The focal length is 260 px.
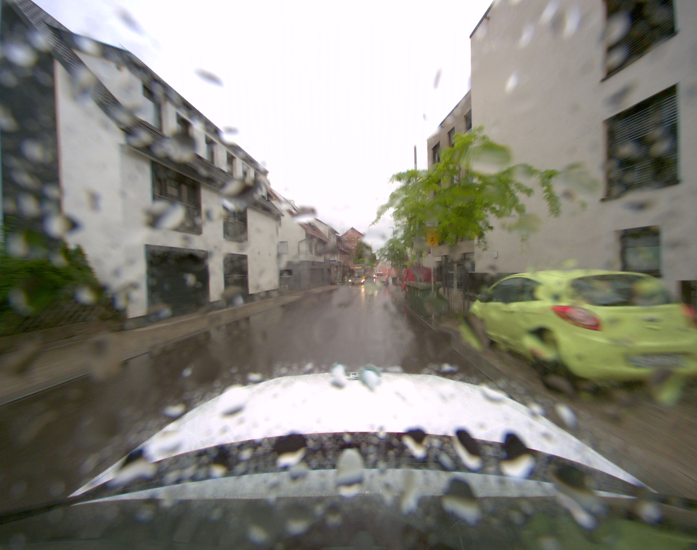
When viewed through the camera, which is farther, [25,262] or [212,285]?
[212,285]

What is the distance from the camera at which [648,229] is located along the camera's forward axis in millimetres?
6983

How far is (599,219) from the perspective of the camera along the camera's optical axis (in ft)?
26.1

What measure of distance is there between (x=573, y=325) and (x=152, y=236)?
10.8m

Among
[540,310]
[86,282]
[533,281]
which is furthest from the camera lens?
[86,282]

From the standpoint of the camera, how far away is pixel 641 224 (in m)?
6.97

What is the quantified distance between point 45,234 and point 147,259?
286cm

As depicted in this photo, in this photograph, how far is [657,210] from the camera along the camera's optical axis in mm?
6633

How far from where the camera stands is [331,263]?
4079cm

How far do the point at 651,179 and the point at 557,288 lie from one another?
266 inches

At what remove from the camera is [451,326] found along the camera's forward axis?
277 inches

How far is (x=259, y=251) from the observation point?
1602 cm

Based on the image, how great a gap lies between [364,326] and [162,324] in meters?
6.66

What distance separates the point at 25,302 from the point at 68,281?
0.85 meters

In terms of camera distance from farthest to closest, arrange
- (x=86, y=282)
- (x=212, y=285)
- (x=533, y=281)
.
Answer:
(x=212, y=285), (x=86, y=282), (x=533, y=281)

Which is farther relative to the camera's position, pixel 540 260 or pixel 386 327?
pixel 540 260

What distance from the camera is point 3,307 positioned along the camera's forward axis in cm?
511

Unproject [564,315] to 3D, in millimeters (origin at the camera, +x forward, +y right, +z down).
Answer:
(3182, 2579, 514)

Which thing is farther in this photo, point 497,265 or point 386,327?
point 497,265

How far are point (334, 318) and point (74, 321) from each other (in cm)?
678

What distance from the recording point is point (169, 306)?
9.65 m

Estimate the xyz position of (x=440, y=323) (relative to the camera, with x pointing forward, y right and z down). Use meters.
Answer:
(7.96, 2.65, 1.52)

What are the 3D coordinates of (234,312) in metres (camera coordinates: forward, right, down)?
(11.21, -5.11, 1.66)
